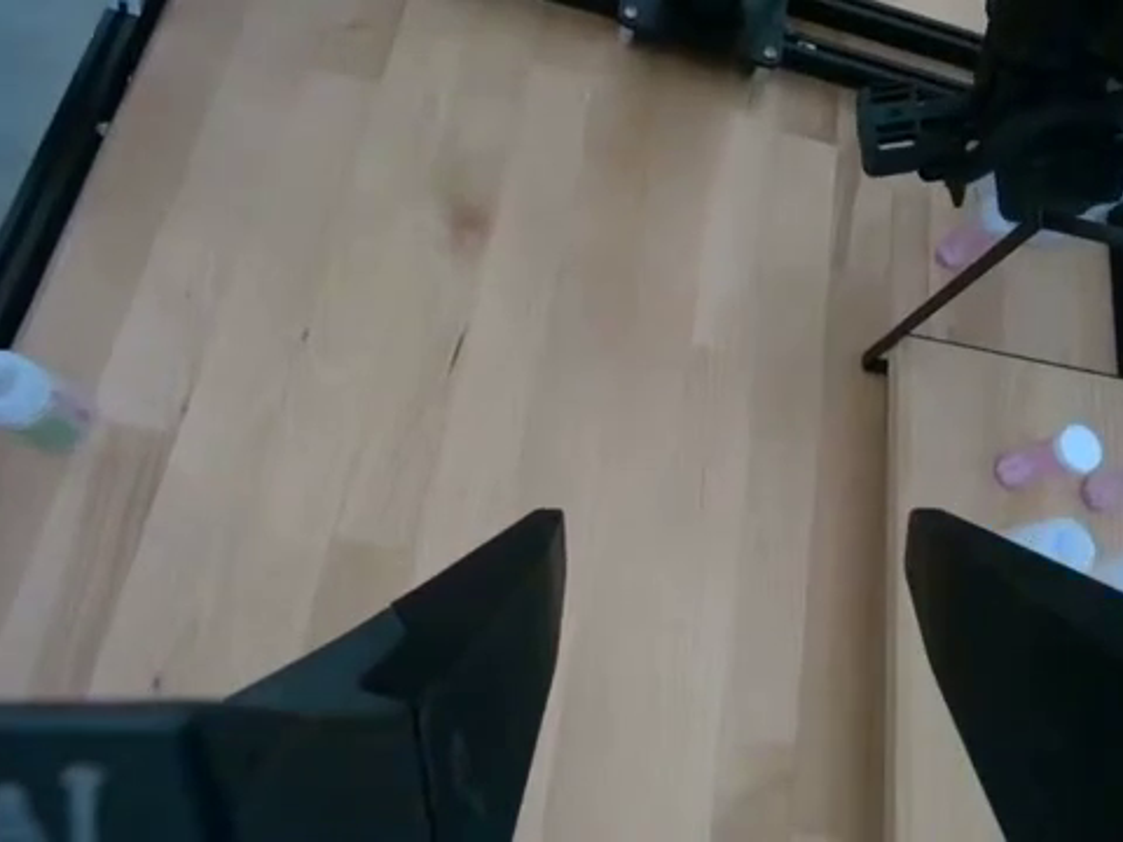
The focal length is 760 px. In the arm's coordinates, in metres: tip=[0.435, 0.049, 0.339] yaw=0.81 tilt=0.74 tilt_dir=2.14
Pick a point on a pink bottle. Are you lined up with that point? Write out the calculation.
Pink bottle: at (1068, 454)
Where the gripper would land, going straight down: (536, 655)
Error right in the picture ≈ 0.281 m
Error up in the picture ≈ 0.106 m
Picture right, in the arm's axes = (cos(yaw), sin(yaw)) = (cos(0.81), sin(0.81)) = (0.689, 0.724)
Picture up, in the arm's axes = (-sin(yaw), cos(yaw)) = (-0.724, 0.689)
Move = error right * picture right + error up * picture up = 0.281 * (0.689, 0.724) + 0.106 * (-0.724, 0.689) = (0.117, 0.276) m
New position = tip + move = (0.435, 0.049) + (0.117, 0.276) = (0.552, 0.325) m
Length of the move = sqrt(0.117^2 + 0.276^2) = 0.300 m
Lined up (within 0.02 m)? 0.300 >= 0.02, so no
